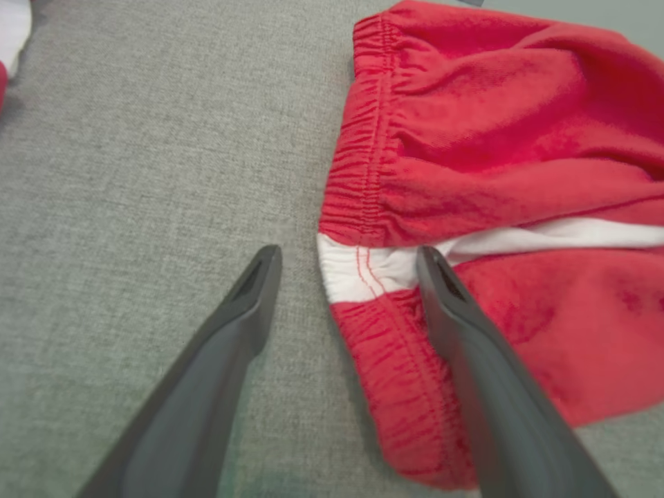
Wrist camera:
**How far off is the garment at column 519, row 172 from whoever took this picture (cm)? Digits only.**
10.7

**How far off is the spot at column 96, row 413 from whoever took this picture (cm)? Digits only.**
8.1

**How far off is the spot at column 472, row 101 from whoever took this picture (cm)? Digits only.**
11.4

